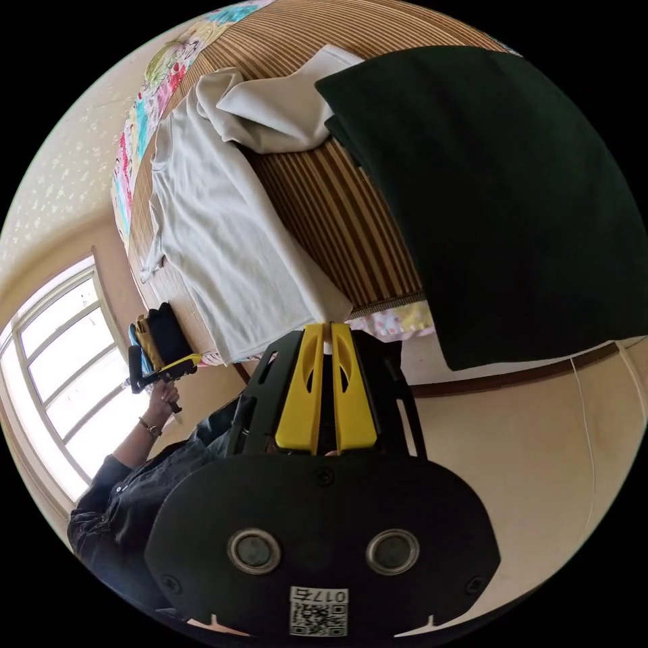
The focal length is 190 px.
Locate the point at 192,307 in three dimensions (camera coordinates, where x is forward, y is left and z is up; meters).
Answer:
(0.547, 0.449, 0.078)

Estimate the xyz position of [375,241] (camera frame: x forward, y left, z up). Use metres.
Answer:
(0.200, -0.059, 0.103)

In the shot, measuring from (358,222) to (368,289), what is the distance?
83 mm

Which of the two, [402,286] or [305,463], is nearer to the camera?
[305,463]

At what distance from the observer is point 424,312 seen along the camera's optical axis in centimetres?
21.7

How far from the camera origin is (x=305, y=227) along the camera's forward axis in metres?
0.23

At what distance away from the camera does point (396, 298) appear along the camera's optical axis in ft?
0.73

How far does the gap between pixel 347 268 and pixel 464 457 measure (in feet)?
2.97

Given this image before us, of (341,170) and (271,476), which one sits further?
(341,170)

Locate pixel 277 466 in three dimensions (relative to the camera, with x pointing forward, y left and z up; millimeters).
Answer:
(46, 14, -40)

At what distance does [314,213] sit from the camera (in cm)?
21.3

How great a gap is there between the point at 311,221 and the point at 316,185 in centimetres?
4.7

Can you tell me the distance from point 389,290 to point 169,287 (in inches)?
32.23

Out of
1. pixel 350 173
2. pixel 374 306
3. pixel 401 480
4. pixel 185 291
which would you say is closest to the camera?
pixel 401 480

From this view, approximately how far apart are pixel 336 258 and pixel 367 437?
0.706 ft

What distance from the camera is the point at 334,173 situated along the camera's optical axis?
17.6 cm

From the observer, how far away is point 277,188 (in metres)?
0.21

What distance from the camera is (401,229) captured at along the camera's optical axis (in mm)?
130

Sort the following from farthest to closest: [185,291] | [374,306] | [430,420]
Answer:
1. [430,420]
2. [185,291]
3. [374,306]

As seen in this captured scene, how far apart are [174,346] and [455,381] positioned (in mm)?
1449

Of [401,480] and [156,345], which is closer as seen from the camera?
[401,480]

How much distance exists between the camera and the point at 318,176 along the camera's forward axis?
18.5 cm

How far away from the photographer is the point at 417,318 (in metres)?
0.23
